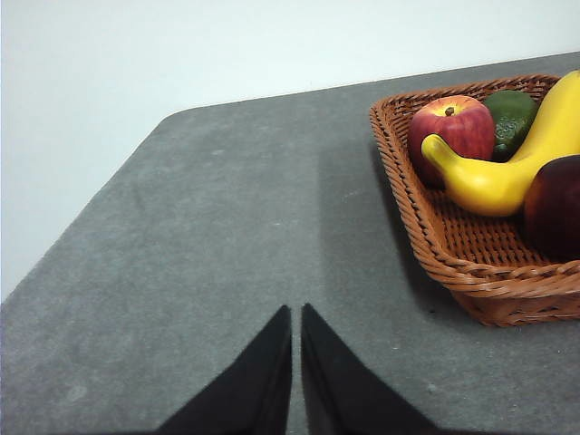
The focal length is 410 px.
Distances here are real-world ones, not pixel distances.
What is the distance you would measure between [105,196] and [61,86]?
0.37m

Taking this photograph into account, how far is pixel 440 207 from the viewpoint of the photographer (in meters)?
0.34

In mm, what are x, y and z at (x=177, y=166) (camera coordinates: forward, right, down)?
(526, -153, -66)

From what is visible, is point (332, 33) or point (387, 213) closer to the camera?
point (387, 213)

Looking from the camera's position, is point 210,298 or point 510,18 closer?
point 210,298

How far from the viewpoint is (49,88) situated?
0.72 m

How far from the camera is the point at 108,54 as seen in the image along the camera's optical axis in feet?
2.28

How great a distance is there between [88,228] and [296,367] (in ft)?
0.94

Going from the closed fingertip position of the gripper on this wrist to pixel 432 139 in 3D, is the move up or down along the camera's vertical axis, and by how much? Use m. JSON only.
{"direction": "up", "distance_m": 0.084}

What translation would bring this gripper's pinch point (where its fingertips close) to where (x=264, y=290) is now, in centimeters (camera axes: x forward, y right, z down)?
(18.2, -2.5, 2.4)

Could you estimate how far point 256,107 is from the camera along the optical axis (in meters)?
0.69

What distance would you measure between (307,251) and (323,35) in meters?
0.46

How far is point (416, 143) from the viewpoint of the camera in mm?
345

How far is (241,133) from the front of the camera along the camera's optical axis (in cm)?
59.9

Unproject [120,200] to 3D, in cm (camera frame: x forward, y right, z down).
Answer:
(46.4, -19.8, -1.9)

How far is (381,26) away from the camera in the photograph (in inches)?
25.96

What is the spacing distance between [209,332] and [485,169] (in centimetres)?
21.8

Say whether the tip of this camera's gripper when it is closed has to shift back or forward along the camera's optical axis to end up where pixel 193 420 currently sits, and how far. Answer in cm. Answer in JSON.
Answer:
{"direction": "back", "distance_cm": 5.3}

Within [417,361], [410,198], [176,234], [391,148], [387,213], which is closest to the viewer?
[417,361]

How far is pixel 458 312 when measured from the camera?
0.854 ft

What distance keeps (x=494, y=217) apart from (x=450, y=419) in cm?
16.6

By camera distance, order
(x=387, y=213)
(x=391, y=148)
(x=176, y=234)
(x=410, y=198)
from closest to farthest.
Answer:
(x=410, y=198) → (x=391, y=148) → (x=387, y=213) → (x=176, y=234)

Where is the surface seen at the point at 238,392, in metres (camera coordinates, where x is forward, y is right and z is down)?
(0.078, -0.011, 0.033)

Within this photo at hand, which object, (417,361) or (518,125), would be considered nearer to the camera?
(417,361)

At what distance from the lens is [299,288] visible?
0.30 metres

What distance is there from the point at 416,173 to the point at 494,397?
0.20m

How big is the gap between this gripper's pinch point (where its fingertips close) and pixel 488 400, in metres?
0.15
